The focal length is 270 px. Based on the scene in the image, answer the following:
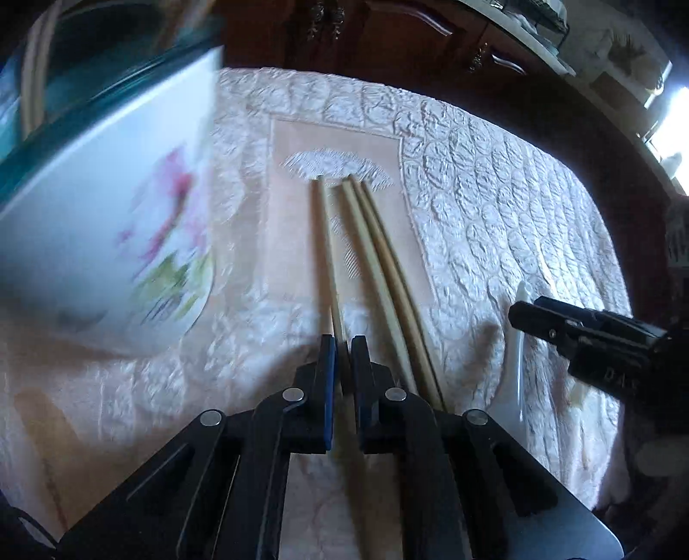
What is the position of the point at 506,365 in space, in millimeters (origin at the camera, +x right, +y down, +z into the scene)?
(111, 56, 146)

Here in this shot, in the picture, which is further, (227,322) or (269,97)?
(269,97)

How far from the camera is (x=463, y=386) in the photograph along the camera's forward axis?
5.28 inches

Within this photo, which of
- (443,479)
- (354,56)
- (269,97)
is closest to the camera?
(443,479)

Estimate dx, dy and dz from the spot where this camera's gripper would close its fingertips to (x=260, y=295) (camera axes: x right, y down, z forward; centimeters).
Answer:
(-4.1, -2.8, 0.1)

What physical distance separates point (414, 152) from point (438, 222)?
0.06 m

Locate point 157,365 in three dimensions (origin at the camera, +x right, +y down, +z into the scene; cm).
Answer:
(-9.1, 4.1, 10.3)

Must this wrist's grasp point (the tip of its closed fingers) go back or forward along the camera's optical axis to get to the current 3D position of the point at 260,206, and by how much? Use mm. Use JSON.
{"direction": "forward", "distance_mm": 23}

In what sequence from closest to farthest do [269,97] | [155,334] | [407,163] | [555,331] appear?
[155,334] < [555,331] < [269,97] < [407,163]

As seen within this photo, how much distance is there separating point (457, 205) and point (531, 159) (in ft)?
0.54

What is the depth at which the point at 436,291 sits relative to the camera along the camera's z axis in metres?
0.16

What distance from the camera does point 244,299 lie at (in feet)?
0.42

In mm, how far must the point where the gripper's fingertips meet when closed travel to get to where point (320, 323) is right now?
17

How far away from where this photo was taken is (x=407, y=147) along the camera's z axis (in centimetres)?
19.0

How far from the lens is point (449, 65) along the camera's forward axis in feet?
1.62

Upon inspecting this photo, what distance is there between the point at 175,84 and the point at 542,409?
0.24 meters

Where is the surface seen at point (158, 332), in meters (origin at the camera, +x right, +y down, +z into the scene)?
(-0.075, 0.021, 0.089)

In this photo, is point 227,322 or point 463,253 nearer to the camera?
point 227,322

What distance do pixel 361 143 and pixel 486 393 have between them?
19.4cm

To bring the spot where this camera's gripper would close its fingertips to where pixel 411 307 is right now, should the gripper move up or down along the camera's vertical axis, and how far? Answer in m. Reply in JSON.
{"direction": "up", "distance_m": 0.020}

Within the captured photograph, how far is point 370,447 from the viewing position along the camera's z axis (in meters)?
0.07

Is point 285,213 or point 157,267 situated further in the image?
point 285,213

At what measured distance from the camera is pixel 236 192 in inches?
6.02

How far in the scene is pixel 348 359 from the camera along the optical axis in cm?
12.2

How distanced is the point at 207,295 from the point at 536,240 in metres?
0.29

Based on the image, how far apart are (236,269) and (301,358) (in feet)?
0.19

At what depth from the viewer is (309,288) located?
14.0cm
